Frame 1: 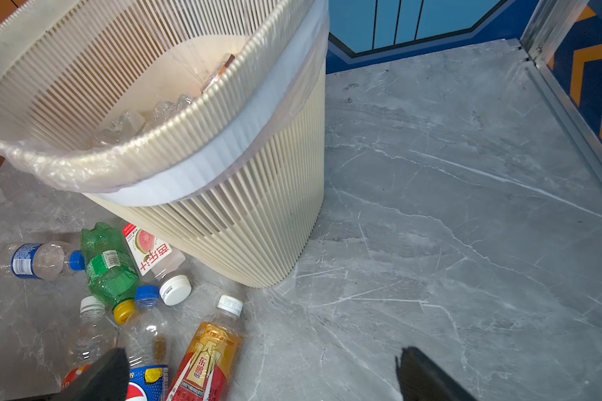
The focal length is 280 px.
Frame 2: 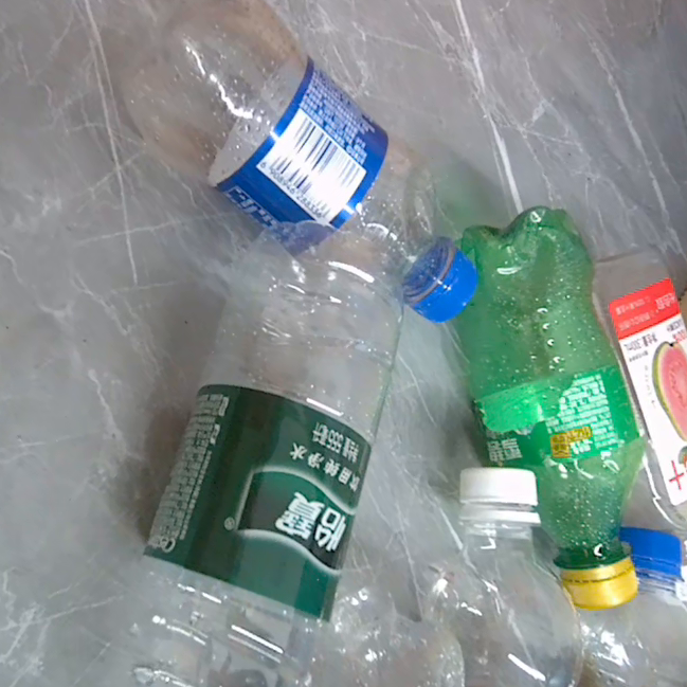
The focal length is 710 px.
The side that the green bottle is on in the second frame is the right.
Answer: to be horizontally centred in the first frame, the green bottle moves right.
